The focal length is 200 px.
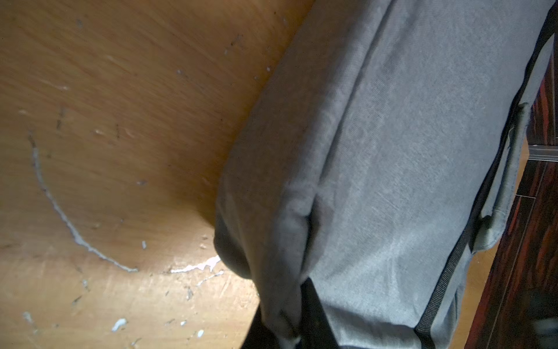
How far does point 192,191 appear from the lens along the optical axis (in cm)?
10.9

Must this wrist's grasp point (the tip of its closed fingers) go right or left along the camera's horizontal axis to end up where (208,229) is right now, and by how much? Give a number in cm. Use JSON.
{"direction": "left", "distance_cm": 4.4}

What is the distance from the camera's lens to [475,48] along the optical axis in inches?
5.02

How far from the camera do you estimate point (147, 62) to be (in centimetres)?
9.0

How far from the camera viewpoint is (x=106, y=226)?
0.301 feet

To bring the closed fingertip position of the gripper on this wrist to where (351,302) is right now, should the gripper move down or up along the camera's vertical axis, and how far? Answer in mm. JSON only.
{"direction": "down", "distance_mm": 30}

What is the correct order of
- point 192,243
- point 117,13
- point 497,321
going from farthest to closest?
1. point 497,321
2. point 192,243
3. point 117,13

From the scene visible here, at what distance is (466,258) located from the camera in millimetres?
206

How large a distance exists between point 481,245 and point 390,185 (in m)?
0.182

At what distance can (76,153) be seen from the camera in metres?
0.083

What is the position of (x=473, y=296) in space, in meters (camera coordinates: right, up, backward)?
(0.521, -0.311, -0.527)

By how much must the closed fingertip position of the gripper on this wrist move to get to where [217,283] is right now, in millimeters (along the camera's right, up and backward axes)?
(-41, -15, -31)

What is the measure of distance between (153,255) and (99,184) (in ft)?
0.139

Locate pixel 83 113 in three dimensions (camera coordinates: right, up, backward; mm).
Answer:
(-83, 24, -82)

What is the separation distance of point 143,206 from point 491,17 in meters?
0.240

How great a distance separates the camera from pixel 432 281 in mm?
186

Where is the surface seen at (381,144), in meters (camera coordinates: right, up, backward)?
(0.053, 0.015, -0.104)

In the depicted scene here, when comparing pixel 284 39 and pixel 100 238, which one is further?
pixel 284 39

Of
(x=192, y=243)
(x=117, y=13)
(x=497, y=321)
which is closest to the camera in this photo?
(x=117, y=13)

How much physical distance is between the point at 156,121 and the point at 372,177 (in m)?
0.114

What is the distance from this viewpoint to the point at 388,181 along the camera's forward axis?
0.115 meters

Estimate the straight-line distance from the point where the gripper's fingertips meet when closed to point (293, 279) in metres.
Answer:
0.027

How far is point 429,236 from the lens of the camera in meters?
0.162

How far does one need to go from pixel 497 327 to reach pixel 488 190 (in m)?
0.628

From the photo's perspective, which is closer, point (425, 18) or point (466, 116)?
point (425, 18)

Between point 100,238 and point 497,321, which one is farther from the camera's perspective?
point 497,321

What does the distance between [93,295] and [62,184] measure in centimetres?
5.1
